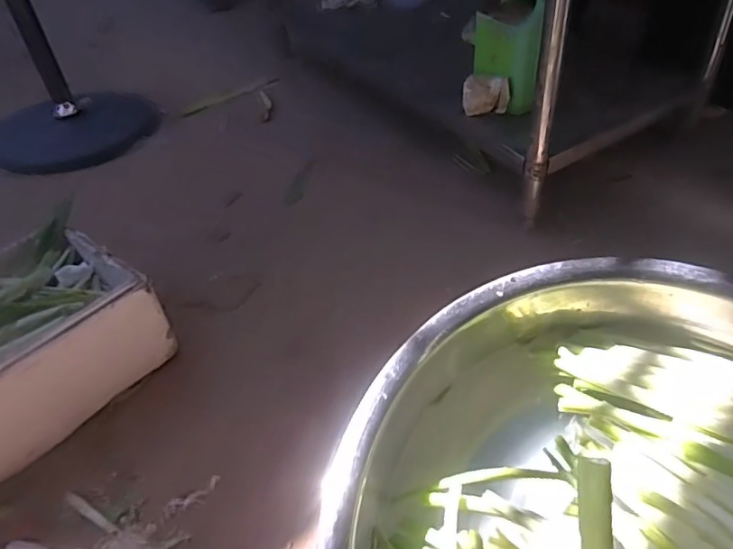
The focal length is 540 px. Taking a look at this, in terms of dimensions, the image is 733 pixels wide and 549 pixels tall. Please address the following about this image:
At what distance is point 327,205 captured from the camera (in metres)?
1.451

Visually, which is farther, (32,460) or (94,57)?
(94,57)

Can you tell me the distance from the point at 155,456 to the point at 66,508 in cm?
12.0

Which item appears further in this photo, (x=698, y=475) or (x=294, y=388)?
(x=294, y=388)

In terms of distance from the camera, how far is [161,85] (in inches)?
90.45

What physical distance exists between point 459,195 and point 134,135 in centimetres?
112.1

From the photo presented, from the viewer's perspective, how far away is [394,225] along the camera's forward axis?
134.8cm

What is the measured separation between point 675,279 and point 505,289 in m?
0.268

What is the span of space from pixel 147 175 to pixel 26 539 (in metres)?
0.936

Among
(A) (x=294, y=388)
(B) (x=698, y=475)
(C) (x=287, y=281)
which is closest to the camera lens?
(B) (x=698, y=475)

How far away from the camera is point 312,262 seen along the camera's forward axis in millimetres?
1263

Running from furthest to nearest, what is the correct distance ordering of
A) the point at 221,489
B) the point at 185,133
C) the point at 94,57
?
1. the point at 94,57
2. the point at 185,133
3. the point at 221,489

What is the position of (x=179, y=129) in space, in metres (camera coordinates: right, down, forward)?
(-0.601, -0.488, 1.839)

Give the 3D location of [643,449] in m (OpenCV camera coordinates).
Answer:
(0.364, 0.227, 0.689)

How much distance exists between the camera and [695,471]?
661 mm

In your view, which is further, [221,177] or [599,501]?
[221,177]

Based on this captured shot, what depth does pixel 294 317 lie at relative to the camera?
43.97 inches

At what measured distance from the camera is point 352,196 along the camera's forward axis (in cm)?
147.2

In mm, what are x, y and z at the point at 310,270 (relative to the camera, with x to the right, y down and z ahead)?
(-117, -16, 1237)

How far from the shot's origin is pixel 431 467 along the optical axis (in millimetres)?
755

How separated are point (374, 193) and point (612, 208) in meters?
0.647

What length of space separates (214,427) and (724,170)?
4.122 feet

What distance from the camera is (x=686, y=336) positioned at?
810 millimetres
